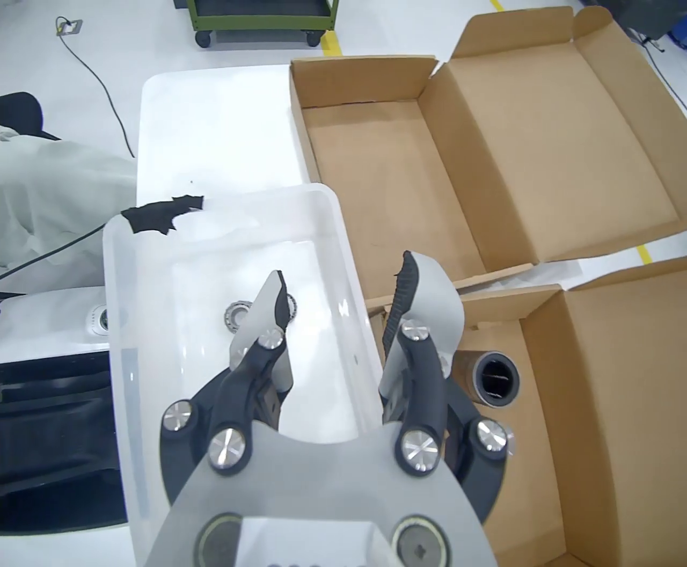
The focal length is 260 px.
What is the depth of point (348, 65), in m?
0.32
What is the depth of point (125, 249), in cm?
21.5
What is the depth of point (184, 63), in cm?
108.6
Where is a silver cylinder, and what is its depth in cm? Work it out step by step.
Pixel: (487, 375)
Endpoints: (485, 404), (486, 351)
Apparent size = √((486 − 485)² + (404 − 351)²) = 53 px
Real size ≈ 4.7 cm
Distance from the camera = focal length × real size / apparent size = 260 × 4.7 / 53 = 23.1 cm
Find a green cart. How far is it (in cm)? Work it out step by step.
Pixel: (311, 16)
Endpoints: (192, 23), (334, 23)
Apparent size = 334 − 192 = 142 px
Real size ≈ 61.4 cm
Distance from the camera = focal length × real size / apparent size = 260 × 61.4 / 142 = 112.4 cm
